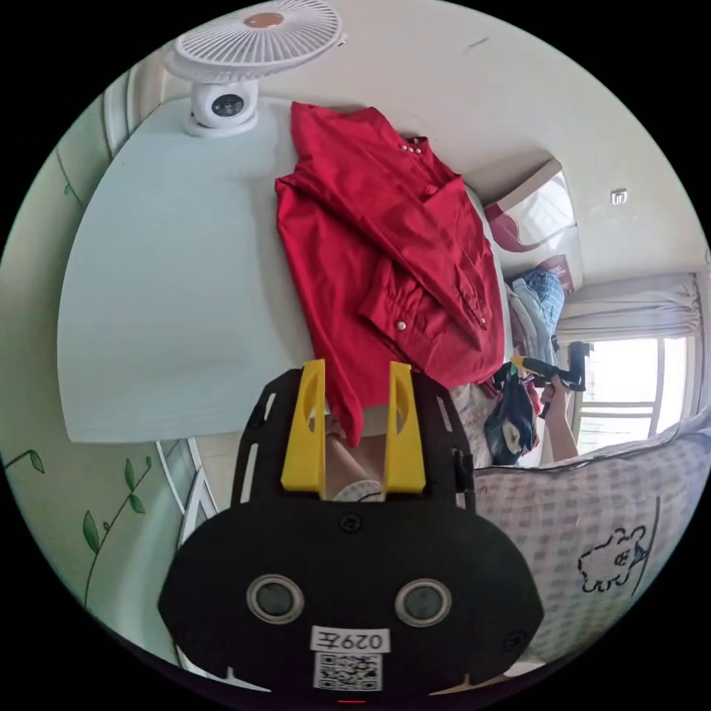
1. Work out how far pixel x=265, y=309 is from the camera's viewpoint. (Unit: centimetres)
19.3
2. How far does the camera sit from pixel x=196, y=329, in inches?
6.2
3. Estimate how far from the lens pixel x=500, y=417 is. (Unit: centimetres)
85.8
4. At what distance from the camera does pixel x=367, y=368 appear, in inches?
9.6
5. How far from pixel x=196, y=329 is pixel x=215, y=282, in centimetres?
4.9
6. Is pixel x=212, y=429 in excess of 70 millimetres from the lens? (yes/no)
yes
